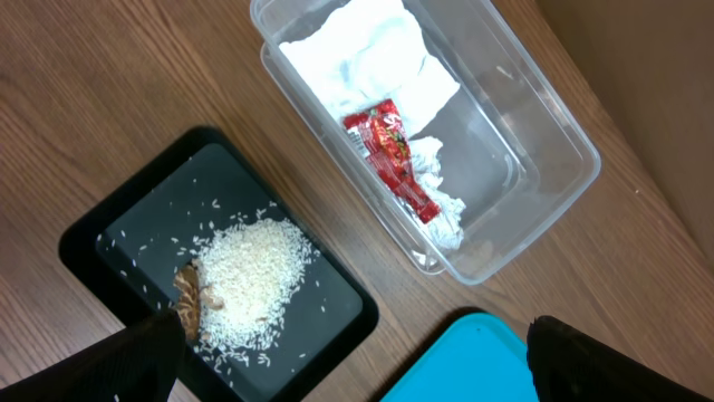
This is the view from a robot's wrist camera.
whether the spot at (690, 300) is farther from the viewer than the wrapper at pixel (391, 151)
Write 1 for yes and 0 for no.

1

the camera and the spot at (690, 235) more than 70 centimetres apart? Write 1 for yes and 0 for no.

0

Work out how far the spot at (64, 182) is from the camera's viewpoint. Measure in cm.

approx. 36.2 centimetres

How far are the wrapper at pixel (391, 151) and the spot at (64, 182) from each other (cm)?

approx. 33.3 centimetres

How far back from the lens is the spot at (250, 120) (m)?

approx. 0.393 metres

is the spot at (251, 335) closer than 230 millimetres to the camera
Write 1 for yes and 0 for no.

0

